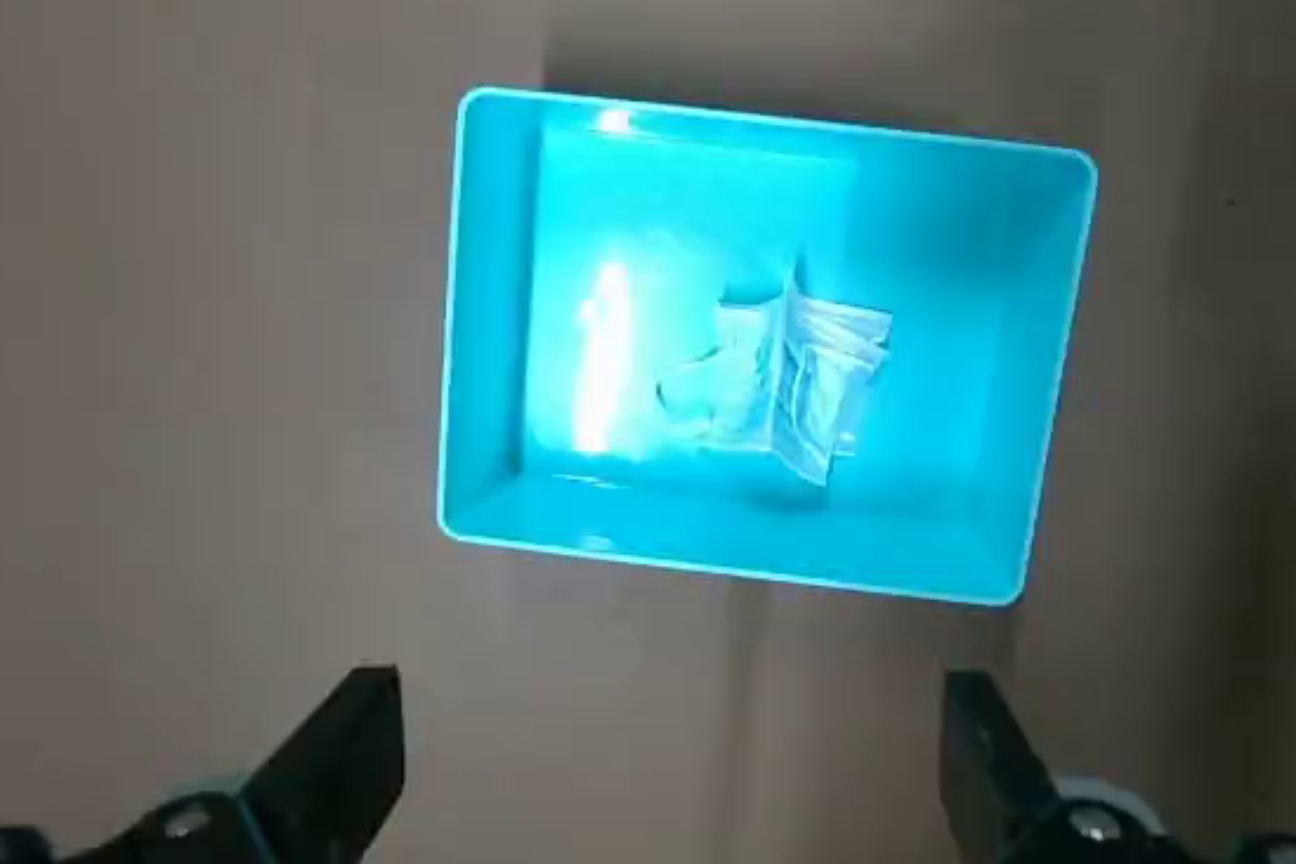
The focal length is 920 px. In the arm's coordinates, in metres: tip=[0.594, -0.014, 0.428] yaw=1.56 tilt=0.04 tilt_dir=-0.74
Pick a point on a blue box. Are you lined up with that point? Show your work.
Blue box: at (723, 544)
Where the gripper would land: (745, 360)
Error right in the image ≈ -0.012 m
Error up in the image ≈ -0.098 m
Image right, in the arm's axes = (cos(yaw), sin(yaw)) = (cos(1.56), sin(1.56)) = (0.011, 1.000)
Image up, in the arm's axes = (-sin(yaw), cos(yaw)) = (-1.000, 0.011)
Move = error right × image right + error up × image up = -0.012 × (0.011, 1.000) + (-0.098) × (-1.000, 0.011) = (0.098, -0.013) m
Goal = tip + move = (0.594, -0.014) + (0.098, -0.013) = (0.692, -0.027) m
Distance to move = √(0.098² + (-0.013)²) = 0.099 m
Lined up (within 0.02 m)? 0.099 ≥ 0.02, so no
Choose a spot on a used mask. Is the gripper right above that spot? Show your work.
Used mask: at (782, 388)
Where the gripper would land: (745, 360)
Error right in the image ≈ 0.023 m
Error up in the image ≈ -0.017 m
Image right, in the arm's axes = (cos(yaw), sin(yaw)) = (cos(1.56), sin(1.56)) = (0.011, 1.000)
Image up, in the arm's axes = (-sin(yaw), cos(yaw)) = (-1.000, 0.011)
Move = error right × image right + error up × image up = 0.023 × (0.011, 1.000) + (-0.017) × (-1.000, 0.011) = (0.017, 0.023) m
Goal = tip + move = (0.594, -0.014) + (0.017, 0.023) = (0.611, 0.009) m
Distance to move = √(0.017² + 0.023²) = 0.029 m
Lined up (within 0.02 m)? 0.029 ≥ 0.02, so no
